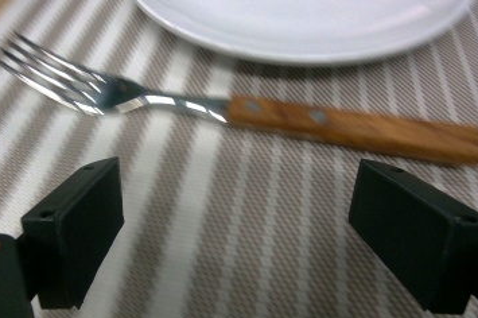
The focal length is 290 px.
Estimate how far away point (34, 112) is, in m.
0.14
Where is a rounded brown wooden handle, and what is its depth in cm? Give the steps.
Position in the image: (446, 143)
Edges: (355, 146), (360, 112)
Size in the image = sqrt((360 - 355)**2 + (146 - 112)**2) = 34 px
Actual size ~ 1.4 cm
Depth = focal length * actual size / size in the image = 290 * 1.4 / 34 = 11.9 cm
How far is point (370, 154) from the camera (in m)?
0.12
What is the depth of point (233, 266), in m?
0.10
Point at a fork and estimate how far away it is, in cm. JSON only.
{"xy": [97, 93], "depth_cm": 14.3}
